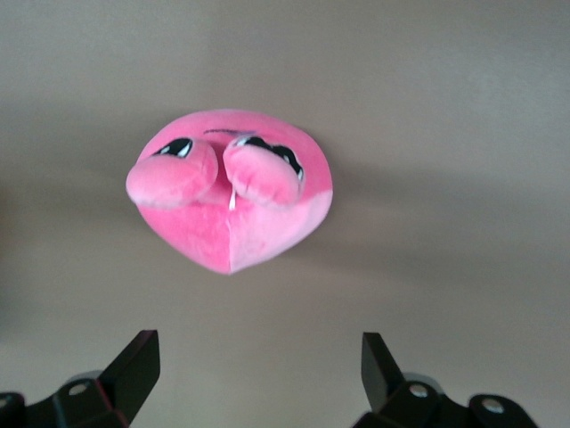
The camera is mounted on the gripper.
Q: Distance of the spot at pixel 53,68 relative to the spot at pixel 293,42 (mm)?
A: ~254mm
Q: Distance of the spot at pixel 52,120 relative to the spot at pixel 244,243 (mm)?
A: ~279mm
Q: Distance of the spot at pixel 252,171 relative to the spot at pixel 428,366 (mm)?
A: ~436mm
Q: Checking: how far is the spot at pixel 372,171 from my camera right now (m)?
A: ~0.398m
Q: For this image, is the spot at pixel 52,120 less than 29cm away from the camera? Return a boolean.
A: false
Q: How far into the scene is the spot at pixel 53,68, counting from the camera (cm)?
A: ~36.0cm
